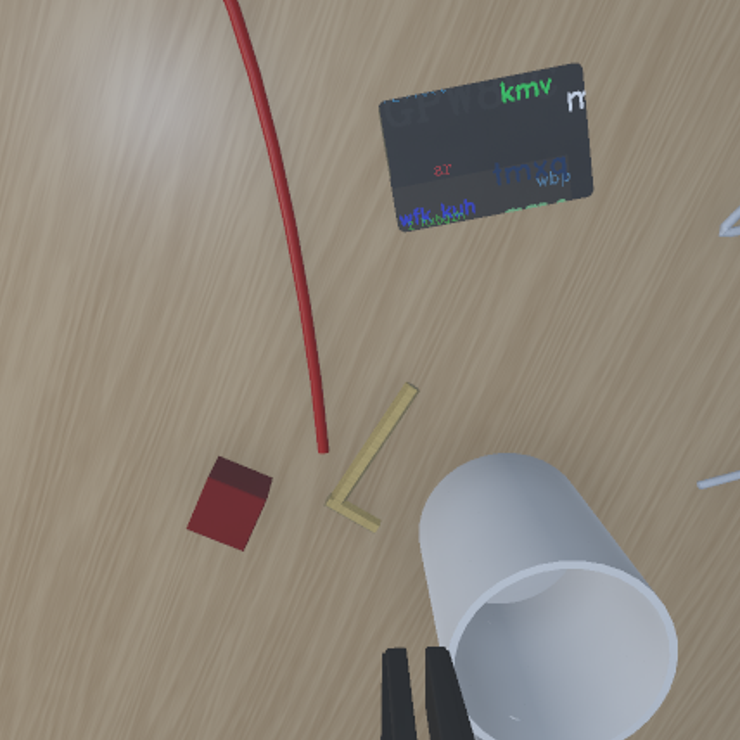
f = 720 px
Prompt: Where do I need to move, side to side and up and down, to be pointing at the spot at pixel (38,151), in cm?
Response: left 14.6, up 12.9

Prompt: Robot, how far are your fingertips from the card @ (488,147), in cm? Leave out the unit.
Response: 22.4

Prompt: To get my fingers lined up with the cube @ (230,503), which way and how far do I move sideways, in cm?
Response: left 7.0

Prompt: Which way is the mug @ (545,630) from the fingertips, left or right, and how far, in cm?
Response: right 7.5

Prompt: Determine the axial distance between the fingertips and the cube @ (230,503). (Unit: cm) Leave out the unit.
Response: 14.8

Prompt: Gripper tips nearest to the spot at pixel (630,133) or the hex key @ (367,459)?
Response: hex key @ (367,459)

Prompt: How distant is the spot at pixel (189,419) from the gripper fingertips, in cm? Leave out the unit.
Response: 19.9

